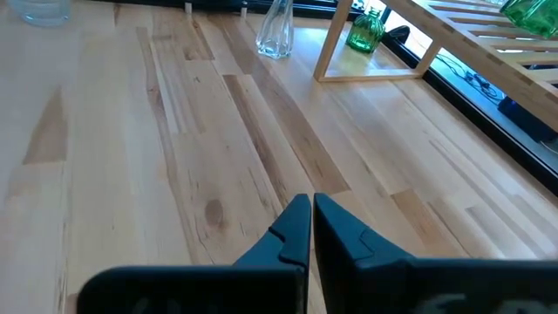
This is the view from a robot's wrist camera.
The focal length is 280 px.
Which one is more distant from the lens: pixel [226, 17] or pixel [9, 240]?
Pixel [226, 17]
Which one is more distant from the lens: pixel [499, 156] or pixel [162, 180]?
Pixel [499, 156]
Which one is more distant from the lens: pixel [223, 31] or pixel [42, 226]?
Pixel [223, 31]
